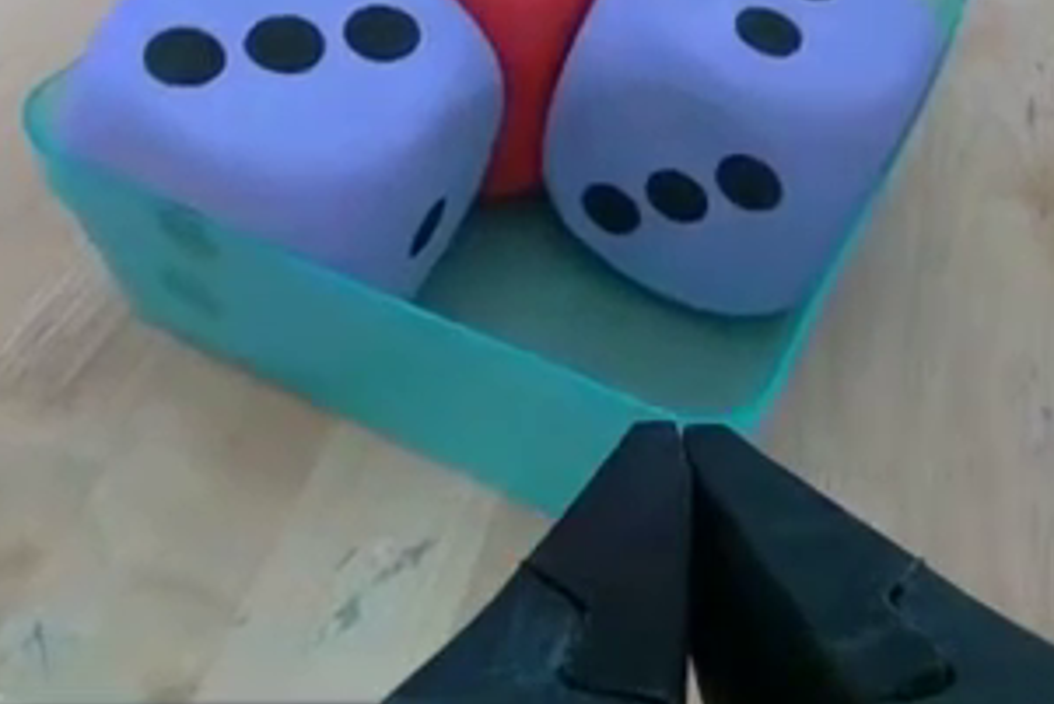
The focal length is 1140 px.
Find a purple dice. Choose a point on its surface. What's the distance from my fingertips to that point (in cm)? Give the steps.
Where the fingertips would meet: pixel (678, 462), depth ≈ 11.0 cm
Purple dice: pixel (288, 75), depth ≈ 24.6 cm
Forward = object depth - fingertip depth = 24.6 - 11.0 = 13.6 cm
Right of the fingertips ≈ -7.2 cm
Down from the fingertips ≈ -6.0 cm
Distance = √(forward² + right² + down²) = √(13.6² + (-7.2)² + (-6.0)²) = 16.5 cm
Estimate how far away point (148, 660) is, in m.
0.24
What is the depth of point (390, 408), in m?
0.27
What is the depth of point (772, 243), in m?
0.28
